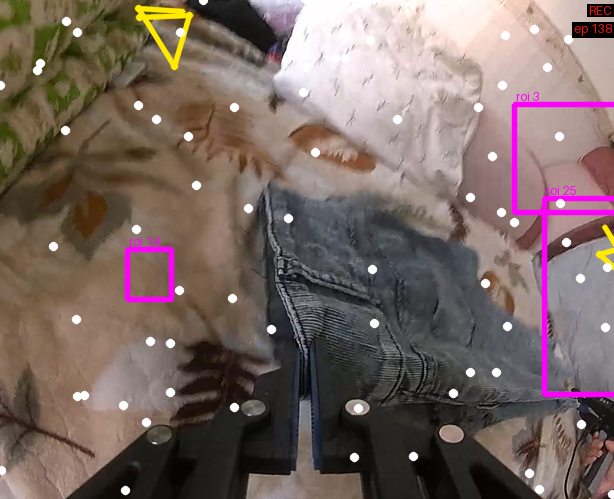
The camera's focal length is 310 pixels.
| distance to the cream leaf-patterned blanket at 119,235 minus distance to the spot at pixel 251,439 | 10.0 centimeters |
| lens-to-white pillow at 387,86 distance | 40.7 centimeters |
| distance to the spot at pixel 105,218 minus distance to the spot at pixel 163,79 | -13.9 centimeters |
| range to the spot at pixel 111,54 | 22.1 centimeters |
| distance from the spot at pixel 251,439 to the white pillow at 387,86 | 47.4 centimeters |
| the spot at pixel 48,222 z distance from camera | 14.9 centimeters |
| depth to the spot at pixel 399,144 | 45.8 centimeters |
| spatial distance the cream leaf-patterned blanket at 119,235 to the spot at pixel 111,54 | 22.4 centimeters |
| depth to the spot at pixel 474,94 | 49.4 centimeters |
